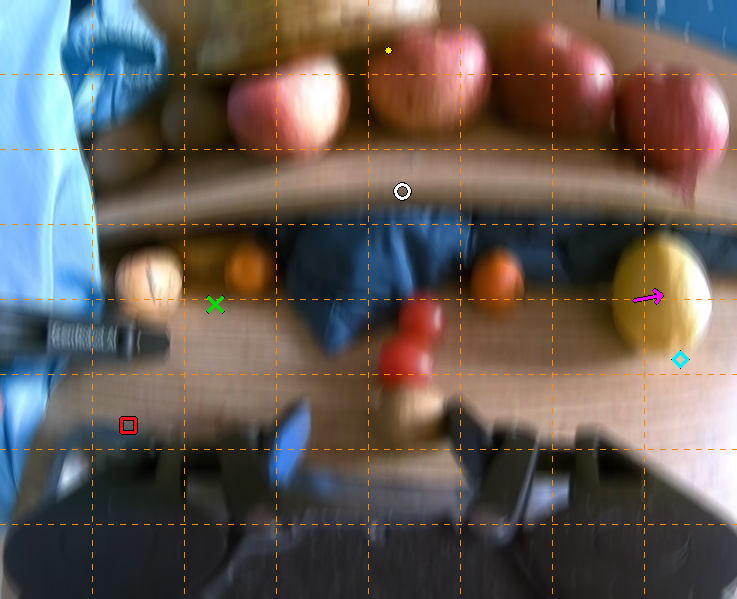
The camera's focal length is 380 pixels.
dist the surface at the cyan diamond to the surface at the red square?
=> approx. 0.315 meters
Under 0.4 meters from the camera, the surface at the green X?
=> yes
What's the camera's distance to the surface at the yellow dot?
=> approx. 0.158 meters
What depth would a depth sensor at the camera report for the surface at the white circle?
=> approx. 0.168 meters
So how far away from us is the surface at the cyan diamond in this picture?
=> approx. 0.154 meters
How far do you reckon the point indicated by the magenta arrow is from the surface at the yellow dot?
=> approx. 0.171 meters
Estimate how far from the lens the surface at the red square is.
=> approx. 0.185 meters
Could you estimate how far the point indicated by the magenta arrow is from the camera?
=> approx. 0.135 meters
